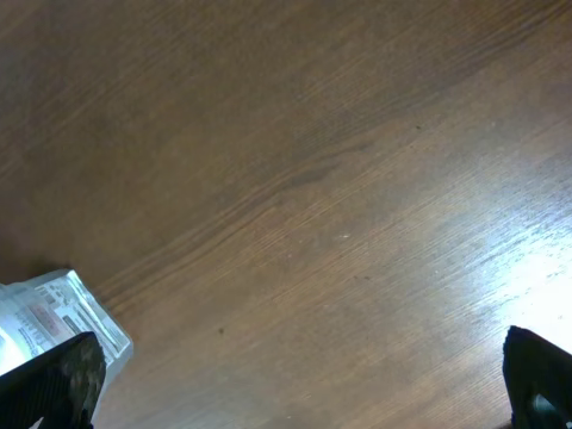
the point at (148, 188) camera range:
370 mm
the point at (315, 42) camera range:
343 mm
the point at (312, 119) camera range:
352 mm
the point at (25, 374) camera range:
77 mm
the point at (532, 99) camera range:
339 mm
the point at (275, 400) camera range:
394 mm
